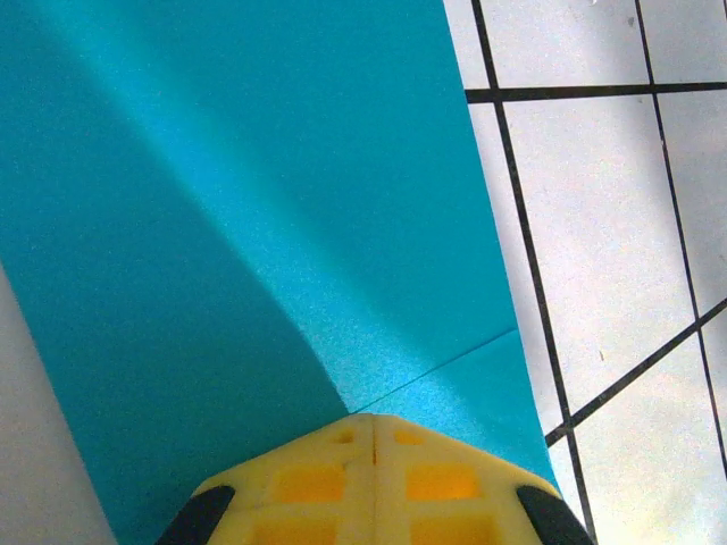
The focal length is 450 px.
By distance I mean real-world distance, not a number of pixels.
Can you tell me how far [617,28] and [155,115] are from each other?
0.570 feet

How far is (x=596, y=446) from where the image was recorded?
0.143 meters

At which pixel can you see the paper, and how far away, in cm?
[284,204], 8.8 cm

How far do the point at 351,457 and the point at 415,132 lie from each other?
0.243 ft

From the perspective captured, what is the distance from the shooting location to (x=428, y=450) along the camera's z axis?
7.5 cm

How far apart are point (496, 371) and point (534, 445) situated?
2.6cm

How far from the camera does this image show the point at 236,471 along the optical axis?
0.225ft

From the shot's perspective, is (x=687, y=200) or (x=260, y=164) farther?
(x=687, y=200)

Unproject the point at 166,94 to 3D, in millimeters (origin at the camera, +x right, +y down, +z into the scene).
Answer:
(-34, -31, 77)

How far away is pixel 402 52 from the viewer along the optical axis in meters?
0.107

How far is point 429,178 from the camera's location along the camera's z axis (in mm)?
109

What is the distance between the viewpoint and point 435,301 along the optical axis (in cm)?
10.8

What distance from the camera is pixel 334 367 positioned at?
9.2cm

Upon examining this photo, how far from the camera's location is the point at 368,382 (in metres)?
0.096

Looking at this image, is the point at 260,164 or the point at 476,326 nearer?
the point at 260,164

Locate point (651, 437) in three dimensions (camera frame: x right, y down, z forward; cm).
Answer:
(10.6, 5.9, 16.2)

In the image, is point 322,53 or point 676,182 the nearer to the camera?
point 322,53

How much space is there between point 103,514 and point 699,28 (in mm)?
289
